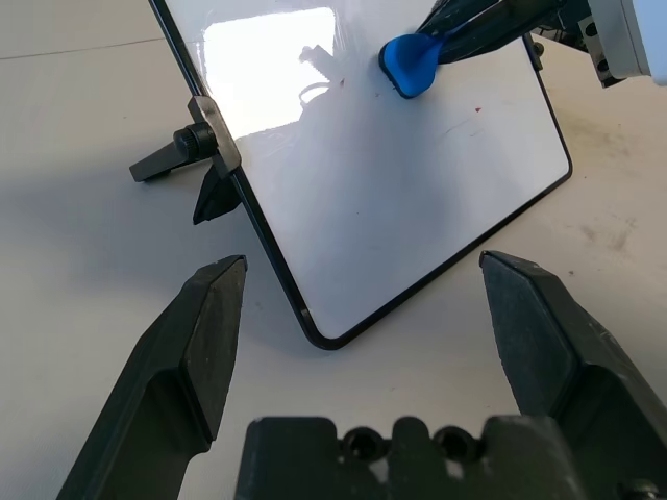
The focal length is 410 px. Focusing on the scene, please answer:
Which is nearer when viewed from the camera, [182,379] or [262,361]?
[182,379]

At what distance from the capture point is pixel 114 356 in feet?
0.388

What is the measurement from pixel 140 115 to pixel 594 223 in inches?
8.98

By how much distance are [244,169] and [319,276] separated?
0.121 feet

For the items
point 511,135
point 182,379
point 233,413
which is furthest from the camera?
point 511,135

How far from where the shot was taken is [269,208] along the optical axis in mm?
115

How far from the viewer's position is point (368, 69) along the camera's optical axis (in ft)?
0.465

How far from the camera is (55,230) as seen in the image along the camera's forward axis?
5.87 inches

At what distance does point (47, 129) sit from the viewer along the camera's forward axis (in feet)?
0.634

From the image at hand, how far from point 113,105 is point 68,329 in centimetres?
14.0

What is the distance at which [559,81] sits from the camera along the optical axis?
31.4cm

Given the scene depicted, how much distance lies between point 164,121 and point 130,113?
19 millimetres

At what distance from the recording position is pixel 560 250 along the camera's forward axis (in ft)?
0.570

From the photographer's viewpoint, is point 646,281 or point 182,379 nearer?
point 182,379

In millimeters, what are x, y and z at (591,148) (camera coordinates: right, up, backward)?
(153, 62, -243)

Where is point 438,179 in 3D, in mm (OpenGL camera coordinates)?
(40, 28, -155)

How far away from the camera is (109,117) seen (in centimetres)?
20.6
